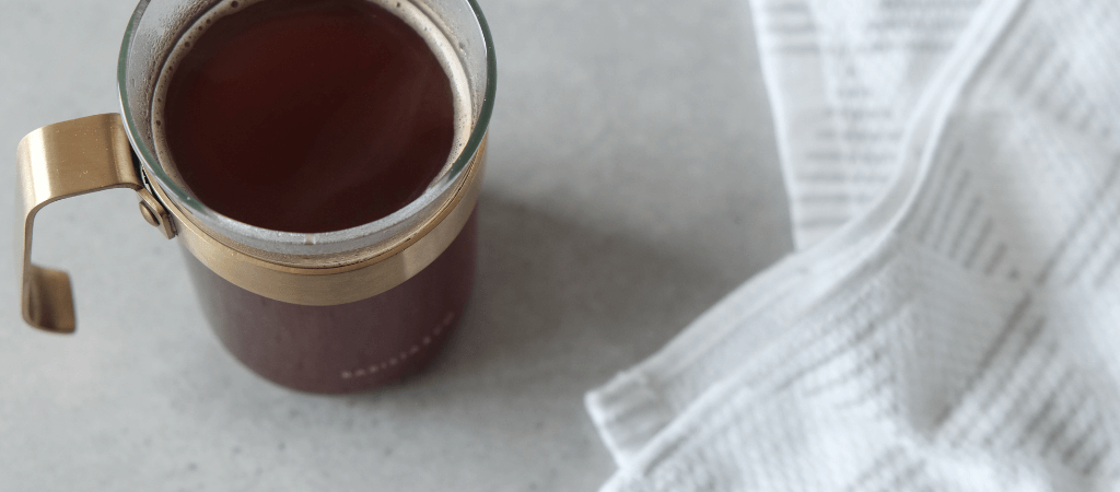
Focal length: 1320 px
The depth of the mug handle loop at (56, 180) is 0.302m.
